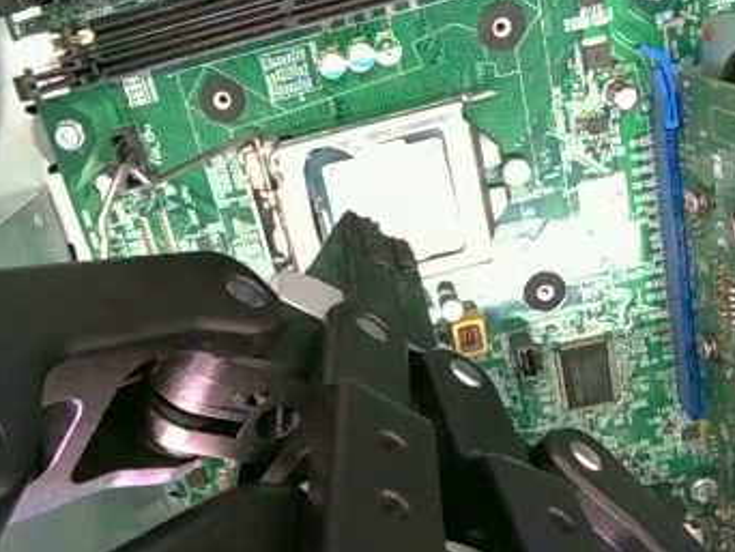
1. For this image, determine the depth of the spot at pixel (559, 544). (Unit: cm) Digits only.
9.1
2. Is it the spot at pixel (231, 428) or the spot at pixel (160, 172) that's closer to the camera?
spot at pixel (231, 428)
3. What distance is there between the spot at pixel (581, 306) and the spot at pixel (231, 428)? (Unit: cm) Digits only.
16.2
